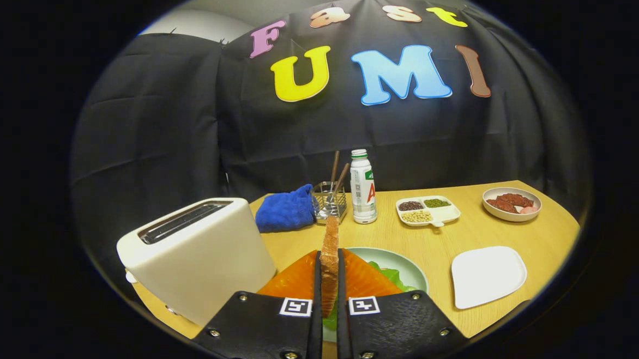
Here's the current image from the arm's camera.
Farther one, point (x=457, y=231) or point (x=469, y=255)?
Point (x=457, y=231) sits farther back.
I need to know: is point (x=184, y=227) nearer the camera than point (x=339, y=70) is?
yes
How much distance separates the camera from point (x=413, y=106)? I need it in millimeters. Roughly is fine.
Roughly 502 mm from the viewpoint.
